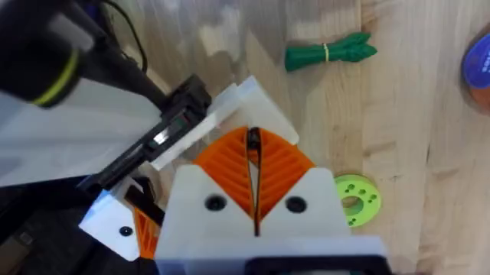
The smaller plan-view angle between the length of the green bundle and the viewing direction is 77 deg.
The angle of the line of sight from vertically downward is 26 deg.
